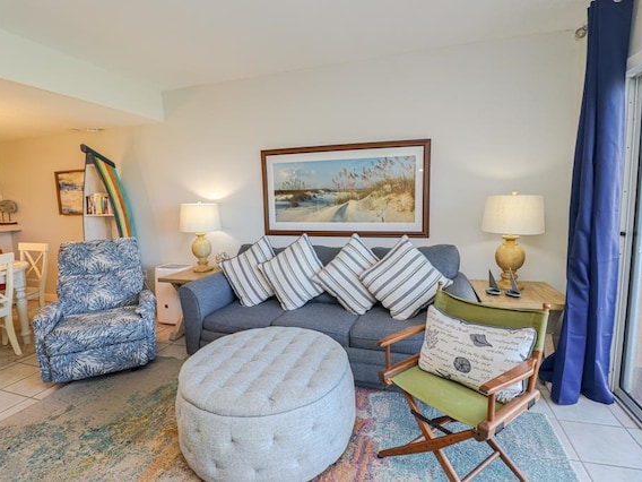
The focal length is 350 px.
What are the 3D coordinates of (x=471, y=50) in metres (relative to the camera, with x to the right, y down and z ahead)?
(1.21, -1.52, 2.80)

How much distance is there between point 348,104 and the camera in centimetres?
317

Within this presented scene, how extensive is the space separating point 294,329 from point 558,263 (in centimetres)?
218

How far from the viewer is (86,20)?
2.31m

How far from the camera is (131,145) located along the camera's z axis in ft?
13.2

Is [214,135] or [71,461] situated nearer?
[71,461]

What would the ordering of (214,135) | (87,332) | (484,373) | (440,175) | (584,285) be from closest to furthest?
(484,373) < (584,285) < (87,332) < (440,175) < (214,135)

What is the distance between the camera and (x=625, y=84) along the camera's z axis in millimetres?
2043

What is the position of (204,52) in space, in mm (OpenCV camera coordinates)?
(-945, -1521, 2835)

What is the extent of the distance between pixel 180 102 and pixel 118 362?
103 inches

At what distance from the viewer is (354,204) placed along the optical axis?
3.26 meters

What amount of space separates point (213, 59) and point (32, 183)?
3511 millimetres

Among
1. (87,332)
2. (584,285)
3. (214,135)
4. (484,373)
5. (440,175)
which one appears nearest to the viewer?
(484,373)

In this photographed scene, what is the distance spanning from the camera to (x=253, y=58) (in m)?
2.98

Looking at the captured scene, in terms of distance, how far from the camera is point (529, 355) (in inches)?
62.5

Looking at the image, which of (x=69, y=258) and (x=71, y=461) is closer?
(x=71, y=461)

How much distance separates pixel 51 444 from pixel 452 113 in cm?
354

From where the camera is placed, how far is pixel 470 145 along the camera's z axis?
2908 millimetres

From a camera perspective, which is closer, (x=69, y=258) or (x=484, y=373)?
(x=484, y=373)

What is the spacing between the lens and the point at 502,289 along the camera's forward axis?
8.64ft

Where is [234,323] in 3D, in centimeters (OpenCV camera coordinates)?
(-65, 62, 264)

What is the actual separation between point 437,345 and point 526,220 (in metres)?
1.28

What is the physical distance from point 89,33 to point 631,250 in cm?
388
